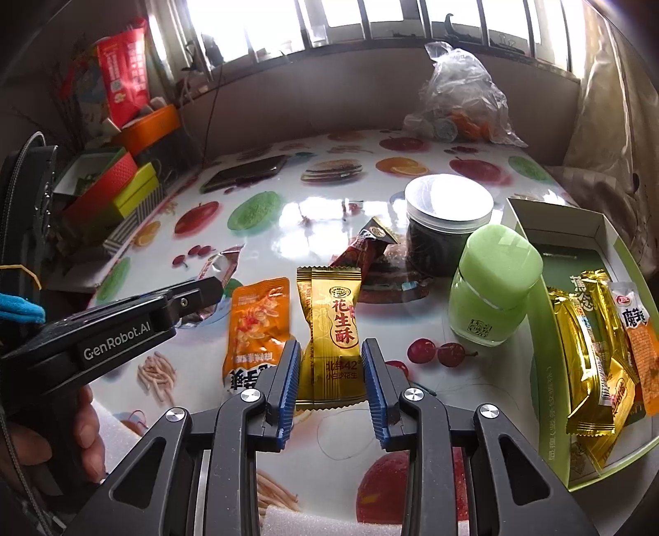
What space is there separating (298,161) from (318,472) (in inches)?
17.64

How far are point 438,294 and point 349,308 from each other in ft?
0.294

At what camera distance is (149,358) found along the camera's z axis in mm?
193

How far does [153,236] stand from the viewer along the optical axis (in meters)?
0.355

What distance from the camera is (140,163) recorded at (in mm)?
441

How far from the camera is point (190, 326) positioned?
0.685ft

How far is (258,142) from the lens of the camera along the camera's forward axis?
563mm

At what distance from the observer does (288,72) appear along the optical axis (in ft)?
1.443

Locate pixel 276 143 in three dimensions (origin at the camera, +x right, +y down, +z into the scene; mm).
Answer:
(-124, -332, 540)

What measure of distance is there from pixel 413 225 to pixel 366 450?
156 millimetres

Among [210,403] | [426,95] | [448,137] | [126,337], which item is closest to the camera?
[126,337]

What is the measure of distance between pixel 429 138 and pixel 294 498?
54.6cm

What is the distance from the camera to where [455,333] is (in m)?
0.158

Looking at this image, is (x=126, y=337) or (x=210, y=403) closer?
(x=126, y=337)

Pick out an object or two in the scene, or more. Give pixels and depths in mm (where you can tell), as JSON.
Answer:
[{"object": "green box", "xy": [547, 371]}, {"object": "gold peanut-crisp packet", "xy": [331, 330], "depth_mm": 121}]

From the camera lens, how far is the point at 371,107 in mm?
476

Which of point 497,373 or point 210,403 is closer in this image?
point 497,373

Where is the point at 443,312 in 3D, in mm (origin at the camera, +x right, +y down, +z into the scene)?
(84, 23, 171)
